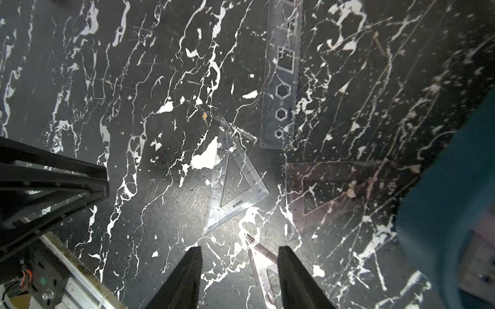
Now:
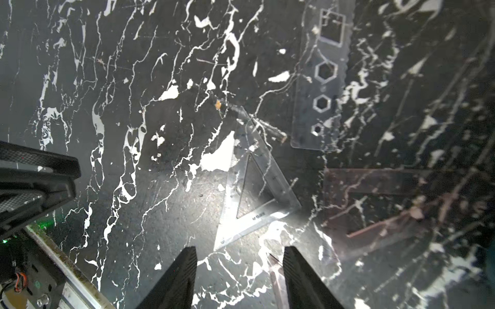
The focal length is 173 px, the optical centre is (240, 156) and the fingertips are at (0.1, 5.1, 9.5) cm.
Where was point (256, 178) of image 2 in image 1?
[235, 173]
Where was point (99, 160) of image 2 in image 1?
[105, 164]
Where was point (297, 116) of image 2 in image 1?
[264, 124]
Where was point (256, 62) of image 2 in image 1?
[233, 84]
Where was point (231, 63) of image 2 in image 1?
[214, 84]
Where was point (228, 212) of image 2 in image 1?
[213, 202]
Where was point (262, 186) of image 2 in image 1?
[240, 179]
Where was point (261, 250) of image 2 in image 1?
[241, 232]
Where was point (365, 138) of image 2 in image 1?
[313, 139]
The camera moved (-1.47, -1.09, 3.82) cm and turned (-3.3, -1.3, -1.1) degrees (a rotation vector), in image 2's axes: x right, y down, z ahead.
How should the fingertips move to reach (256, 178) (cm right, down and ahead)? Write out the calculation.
Match in image 1: (235, 173)
Lens distortion: small
With the camera's turn undone = (235, 173) rotated by (3.3, 1.3, 1.1) degrees = (239, 163)
Parallax in x = 239 - 256 = -17 px
Pixels from centre = 239 - 240 = -1 px
Depth = (focal length * move right - pixels from centre * move ahead) / parallax = (173 * (-1.47) - (-1) * 3.82) / (-17) = (-254.31 - (-3.82)) / (-17) = -250.49 / (-17) = 14.7 cm
Right of the camera: about 1.3 cm
Down from the camera: about 1.7 cm
Offset = (right, down, depth) - fingertips = (1.3, 1.7, 14.7) - (0.1, 5.1, 9.5) = (1.2, -3.4, 5.2) cm
Between the fingers? no
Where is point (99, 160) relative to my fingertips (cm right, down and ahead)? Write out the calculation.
Match in image 1: (105, 164)
Lens distortion: small, but non-square pixels can throw off triangulation
Depth by eye: about 19.7 cm
Right of the camera = (x - centre x) * depth / focal length = (99 - 240) * 19.7 / 173 = -16.1 cm
Down from the camera = (y - centre y) * depth / focal length = (160 - 156) * 19.7 / 173 = 0.5 cm
Offset = (right, down, depth) - fingertips = (-16.1, 0.5, 19.7) - (0.1, 5.1, 9.5) = (-16.2, -4.6, 10.2) cm
Between the fingers? no
